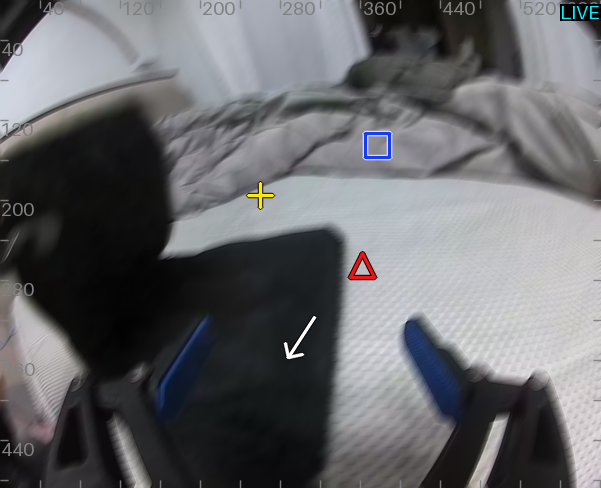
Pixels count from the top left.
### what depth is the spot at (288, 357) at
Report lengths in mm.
191

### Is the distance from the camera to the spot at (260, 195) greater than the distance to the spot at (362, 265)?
Yes.

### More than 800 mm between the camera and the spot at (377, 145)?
No.

